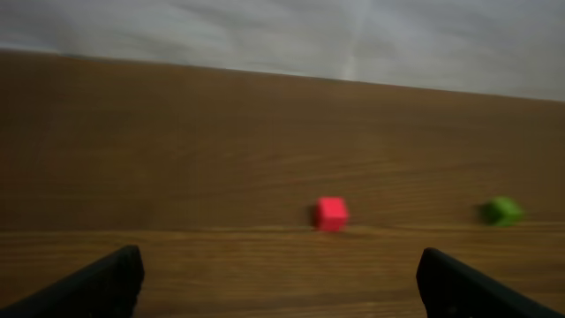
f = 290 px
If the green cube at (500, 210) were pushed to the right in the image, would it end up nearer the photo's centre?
No
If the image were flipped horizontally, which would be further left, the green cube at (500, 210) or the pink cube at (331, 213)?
The green cube
